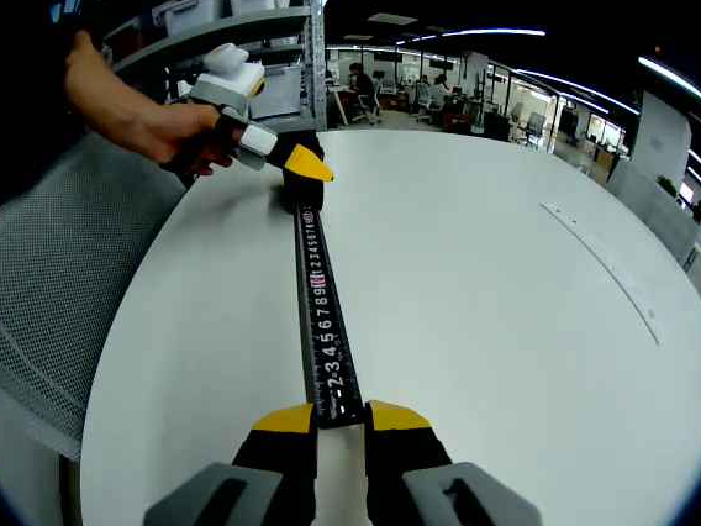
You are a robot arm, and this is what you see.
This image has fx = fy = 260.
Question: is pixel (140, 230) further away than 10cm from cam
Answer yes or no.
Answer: yes

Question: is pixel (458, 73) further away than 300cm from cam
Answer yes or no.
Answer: yes

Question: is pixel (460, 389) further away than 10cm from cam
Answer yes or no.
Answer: yes

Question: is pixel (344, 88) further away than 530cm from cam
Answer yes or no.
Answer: no

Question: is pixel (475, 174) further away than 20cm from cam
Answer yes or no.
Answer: yes

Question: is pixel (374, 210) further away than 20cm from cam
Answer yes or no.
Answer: yes

